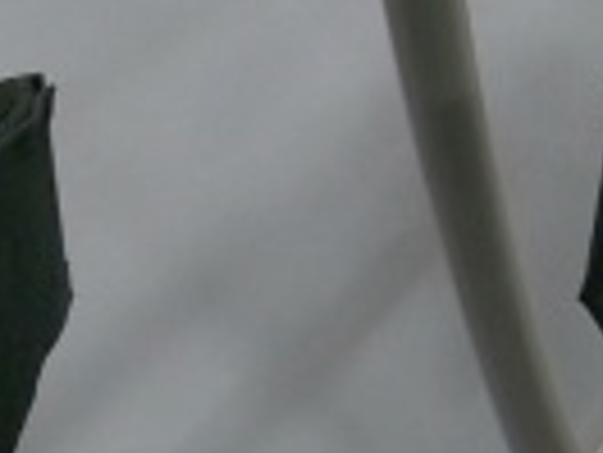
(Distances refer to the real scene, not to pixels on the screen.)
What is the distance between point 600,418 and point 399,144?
94 mm

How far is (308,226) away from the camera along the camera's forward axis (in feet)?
0.855

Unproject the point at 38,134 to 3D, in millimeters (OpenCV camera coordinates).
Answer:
(-28, -10, 107)

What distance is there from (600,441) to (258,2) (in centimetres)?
15.6

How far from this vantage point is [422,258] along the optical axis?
10.64 inches

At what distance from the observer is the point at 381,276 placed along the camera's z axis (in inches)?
10.31

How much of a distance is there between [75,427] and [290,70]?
0.399 feet

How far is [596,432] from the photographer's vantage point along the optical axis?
267mm

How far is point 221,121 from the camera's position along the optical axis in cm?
26.5

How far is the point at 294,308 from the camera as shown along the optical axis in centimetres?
24.7

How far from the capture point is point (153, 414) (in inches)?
8.65

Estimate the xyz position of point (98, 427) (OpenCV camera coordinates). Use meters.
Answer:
(-0.044, 0.044, 0.214)

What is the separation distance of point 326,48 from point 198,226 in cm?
7.6

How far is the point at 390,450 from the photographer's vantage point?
9.42 inches

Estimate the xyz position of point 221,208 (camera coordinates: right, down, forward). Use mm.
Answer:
(-20, -5, 252)

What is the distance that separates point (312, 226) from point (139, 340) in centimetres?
5.9

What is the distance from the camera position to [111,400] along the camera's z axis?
0.714ft
